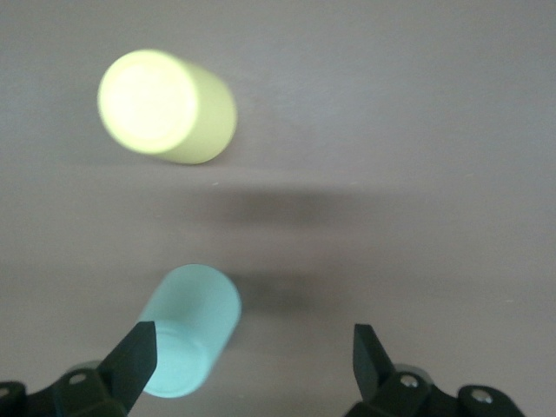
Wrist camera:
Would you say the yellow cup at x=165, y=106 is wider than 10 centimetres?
no
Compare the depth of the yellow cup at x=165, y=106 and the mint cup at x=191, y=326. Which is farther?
the mint cup
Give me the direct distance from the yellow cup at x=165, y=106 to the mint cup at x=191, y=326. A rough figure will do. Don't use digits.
fourteen centimetres
